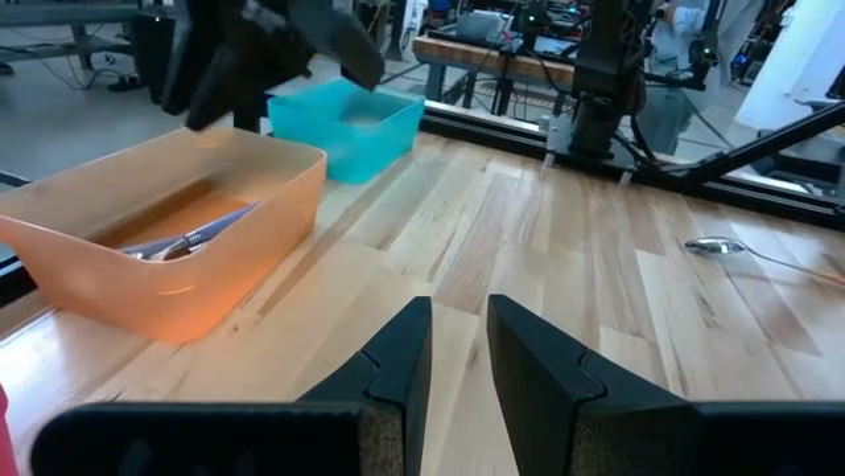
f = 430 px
Should the TCP slide left or right to align with the orange bin located at (139,197)?
Answer: left
How far in the gripper's pointing direction does the orange bin located at (139,197) lie beyond the fingertips? No need to be exact.
Answer: roughly 23 cm
